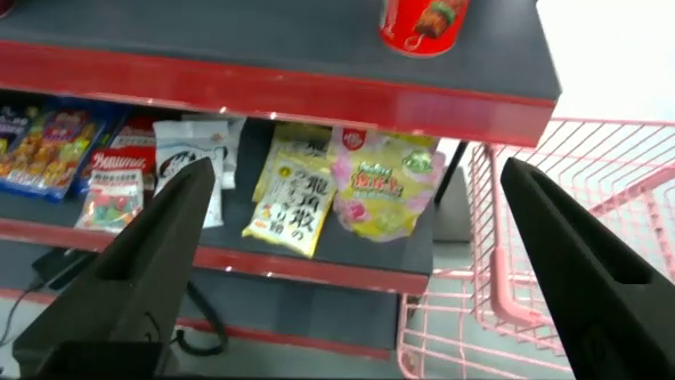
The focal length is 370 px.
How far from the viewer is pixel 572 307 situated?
0.304 ft

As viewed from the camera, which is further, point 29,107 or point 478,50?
point 29,107

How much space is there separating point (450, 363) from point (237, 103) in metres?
0.918

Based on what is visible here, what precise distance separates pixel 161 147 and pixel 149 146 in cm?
3.1

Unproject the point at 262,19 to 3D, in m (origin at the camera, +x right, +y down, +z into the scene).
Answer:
(-0.067, -0.150, 0.324)

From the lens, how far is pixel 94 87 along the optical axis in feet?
1.030

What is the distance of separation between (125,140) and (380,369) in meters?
0.829

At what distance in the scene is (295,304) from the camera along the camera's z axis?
1004mm

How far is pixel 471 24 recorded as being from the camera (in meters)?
0.329

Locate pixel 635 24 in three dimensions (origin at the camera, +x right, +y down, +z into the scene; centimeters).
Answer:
(159.6, -88.8, 201.7)

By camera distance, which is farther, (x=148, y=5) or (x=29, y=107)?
(x=29, y=107)

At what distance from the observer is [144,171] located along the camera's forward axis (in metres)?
0.683

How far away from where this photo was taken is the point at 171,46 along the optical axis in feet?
0.975

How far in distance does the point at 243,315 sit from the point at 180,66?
0.828m

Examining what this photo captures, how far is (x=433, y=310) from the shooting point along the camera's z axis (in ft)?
3.420

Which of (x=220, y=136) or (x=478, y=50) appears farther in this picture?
(x=220, y=136)

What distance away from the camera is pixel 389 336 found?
0.976m
